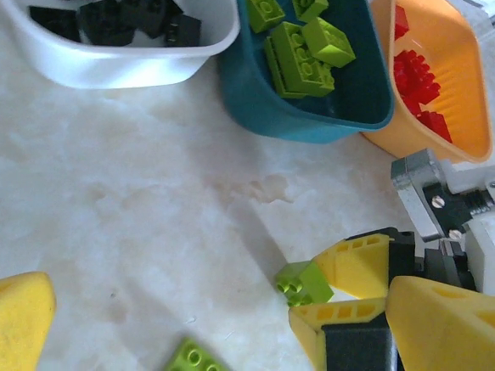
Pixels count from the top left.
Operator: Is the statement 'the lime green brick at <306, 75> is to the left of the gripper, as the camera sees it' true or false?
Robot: false
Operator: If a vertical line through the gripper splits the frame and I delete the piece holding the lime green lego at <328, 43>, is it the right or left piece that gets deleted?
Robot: right
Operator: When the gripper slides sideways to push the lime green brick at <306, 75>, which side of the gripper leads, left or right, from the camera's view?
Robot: right
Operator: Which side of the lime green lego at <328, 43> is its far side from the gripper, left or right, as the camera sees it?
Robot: right
